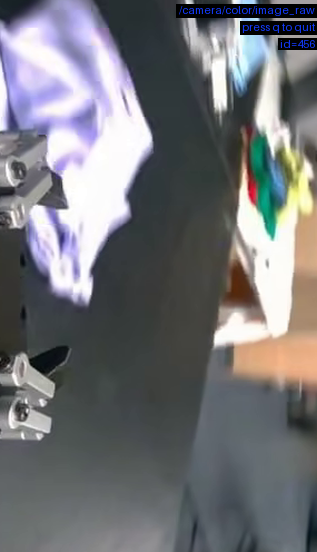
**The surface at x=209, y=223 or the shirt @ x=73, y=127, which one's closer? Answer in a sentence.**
That would be the shirt @ x=73, y=127.

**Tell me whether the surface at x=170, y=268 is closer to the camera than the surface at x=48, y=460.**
no

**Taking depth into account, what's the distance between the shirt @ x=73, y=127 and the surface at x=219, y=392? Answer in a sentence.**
The distance is about 106.2 inches.

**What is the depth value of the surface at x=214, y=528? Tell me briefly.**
Around 99.8 inches.

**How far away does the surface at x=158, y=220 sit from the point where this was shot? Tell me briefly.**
21.6 inches.

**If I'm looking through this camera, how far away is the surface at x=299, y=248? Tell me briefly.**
98.6 inches, roughly.

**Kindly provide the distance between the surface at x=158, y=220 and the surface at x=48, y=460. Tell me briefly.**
About 13.5 inches apart.

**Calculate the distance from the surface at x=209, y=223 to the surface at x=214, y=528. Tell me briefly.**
Close to 101.5 inches.

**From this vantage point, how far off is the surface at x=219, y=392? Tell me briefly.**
Approximately 109.4 inches.

